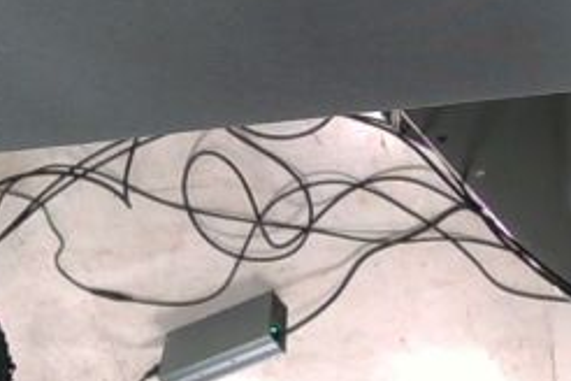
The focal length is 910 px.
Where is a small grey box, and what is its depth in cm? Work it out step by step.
Location: (240, 335)
Edge pixels: (162, 366), (287, 317)
Apparent size = √((287 − 162)² + (366 − 317)²) = 134 px
Physical size ≈ 23.1 cm
Depth = focal length × physical size ÷ apparent size = 910 × 23.1 ÷ 134 = 156.9 cm
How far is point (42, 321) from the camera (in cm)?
155.7
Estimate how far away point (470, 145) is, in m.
0.947
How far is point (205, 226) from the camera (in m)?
1.445
